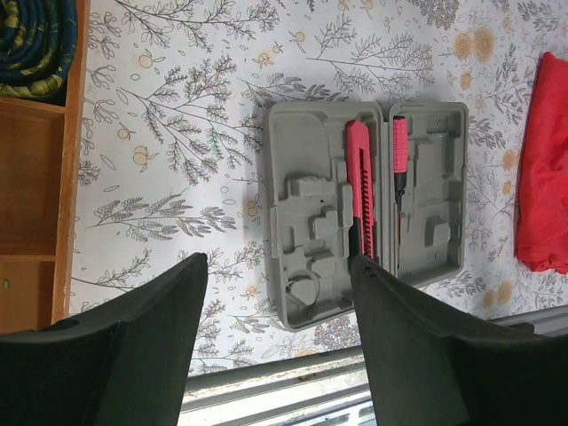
Q1. Would the ribbed pink handle sit on the left once the photo is rotated through 180 degrees?
A1. Yes

Q2. Taking the ribbed pink handle as zero, is the gripper's sideways error toward the camera's left or right?
A2. Left

